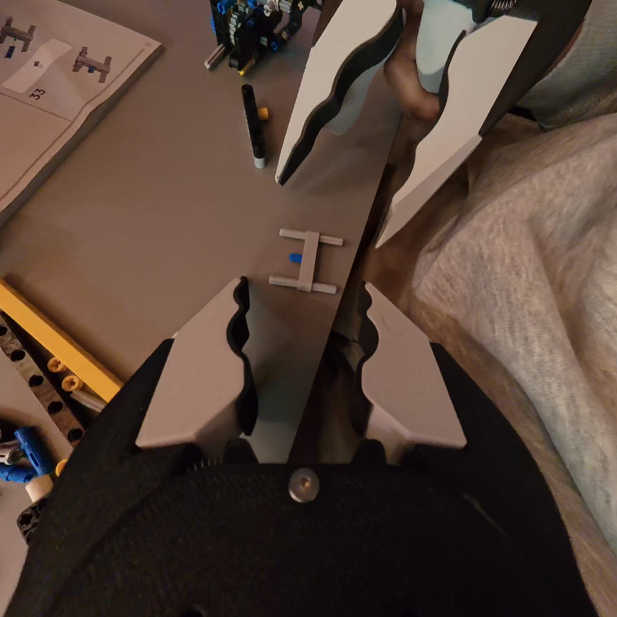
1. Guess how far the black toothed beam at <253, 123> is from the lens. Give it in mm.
167
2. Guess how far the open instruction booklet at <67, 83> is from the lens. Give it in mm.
176
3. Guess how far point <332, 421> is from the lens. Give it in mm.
138
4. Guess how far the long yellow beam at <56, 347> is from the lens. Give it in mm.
125
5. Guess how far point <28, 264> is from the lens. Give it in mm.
143
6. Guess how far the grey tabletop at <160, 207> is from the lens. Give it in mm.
161
